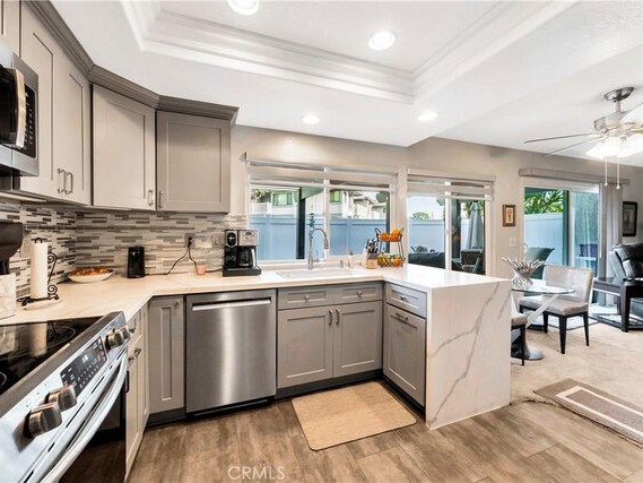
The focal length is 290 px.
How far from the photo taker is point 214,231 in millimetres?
2643

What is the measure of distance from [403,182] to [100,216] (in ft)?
9.94

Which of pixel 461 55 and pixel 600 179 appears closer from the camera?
pixel 461 55

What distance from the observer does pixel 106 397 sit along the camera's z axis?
103 cm

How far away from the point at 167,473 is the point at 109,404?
0.78m

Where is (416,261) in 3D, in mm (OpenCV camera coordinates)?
(1217, 263, 3798)

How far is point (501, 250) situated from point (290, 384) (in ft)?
11.2

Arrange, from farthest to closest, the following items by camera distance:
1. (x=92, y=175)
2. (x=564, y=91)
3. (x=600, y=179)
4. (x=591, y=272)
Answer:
(x=600, y=179), (x=591, y=272), (x=564, y=91), (x=92, y=175)

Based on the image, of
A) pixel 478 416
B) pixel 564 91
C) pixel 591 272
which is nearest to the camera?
pixel 478 416

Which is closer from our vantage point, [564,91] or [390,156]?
[564,91]

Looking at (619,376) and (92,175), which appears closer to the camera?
(92,175)

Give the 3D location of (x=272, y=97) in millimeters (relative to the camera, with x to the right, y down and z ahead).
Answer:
(-366, -1068, 2150)

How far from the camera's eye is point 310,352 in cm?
222

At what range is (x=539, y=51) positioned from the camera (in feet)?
5.43

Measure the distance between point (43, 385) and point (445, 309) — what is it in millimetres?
1970

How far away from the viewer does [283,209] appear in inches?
119

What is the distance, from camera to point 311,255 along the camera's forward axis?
2.89 metres

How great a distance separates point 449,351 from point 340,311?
2.60ft

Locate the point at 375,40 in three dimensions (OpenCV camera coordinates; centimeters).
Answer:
(33, -124, 181)

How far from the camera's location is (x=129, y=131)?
1.94m

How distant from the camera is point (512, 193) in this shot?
4142 mm

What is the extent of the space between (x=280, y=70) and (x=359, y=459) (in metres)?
2.40

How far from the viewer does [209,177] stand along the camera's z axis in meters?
2.29
